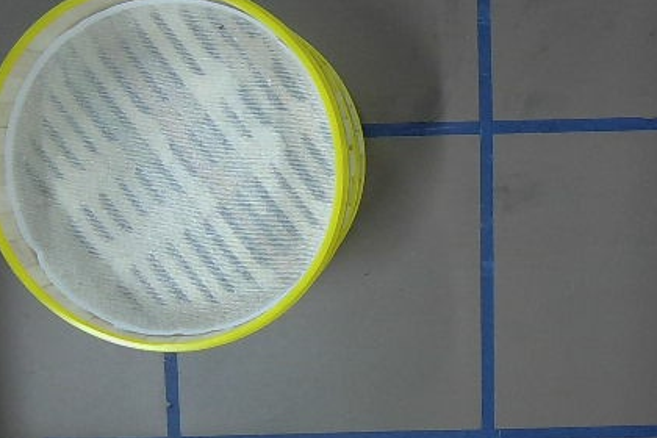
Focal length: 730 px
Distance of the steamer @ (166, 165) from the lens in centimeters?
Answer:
46.5 cm
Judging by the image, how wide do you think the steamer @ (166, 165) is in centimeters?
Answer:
22.4 cm
